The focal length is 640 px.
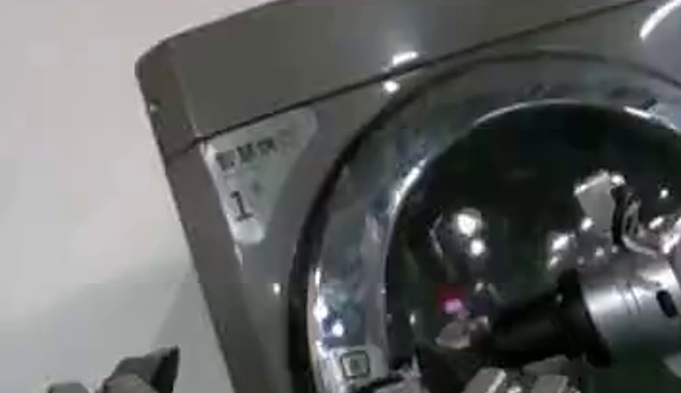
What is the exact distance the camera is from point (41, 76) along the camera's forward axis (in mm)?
1500

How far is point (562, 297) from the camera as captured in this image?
0.45 metres

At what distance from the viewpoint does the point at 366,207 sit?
24.32 inches

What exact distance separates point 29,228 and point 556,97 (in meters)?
1.16

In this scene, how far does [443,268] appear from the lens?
0.68 m

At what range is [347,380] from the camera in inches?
22.05

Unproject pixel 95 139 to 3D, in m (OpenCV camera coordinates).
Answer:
(-0.585, -0.135, 1.462)

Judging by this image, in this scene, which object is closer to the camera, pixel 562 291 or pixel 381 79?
pixel 562 291

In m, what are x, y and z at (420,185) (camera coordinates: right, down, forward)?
(0.076, -0.010, 0.635)

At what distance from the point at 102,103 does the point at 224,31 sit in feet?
2.98

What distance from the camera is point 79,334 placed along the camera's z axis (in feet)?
4.28

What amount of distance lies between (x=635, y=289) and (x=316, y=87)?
38.7 cm

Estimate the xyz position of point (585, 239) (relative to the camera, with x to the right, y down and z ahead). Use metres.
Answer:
(0.264, 0.048, 0.721)

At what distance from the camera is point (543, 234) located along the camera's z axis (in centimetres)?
72.1

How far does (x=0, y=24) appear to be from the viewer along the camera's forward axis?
1534mm

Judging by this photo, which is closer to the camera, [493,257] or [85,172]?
[493,257]

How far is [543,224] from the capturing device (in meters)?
0.72

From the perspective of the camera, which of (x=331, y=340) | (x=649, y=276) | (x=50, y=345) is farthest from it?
(x=50, y=345)

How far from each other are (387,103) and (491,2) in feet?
0.60

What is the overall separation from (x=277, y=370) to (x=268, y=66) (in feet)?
1.07

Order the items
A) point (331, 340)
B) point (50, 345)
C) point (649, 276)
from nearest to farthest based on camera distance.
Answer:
point (649, 276)
point (331, 340)
point (50, 345)

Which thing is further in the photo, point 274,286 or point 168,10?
point 168,10

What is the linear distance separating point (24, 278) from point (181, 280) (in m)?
0.35
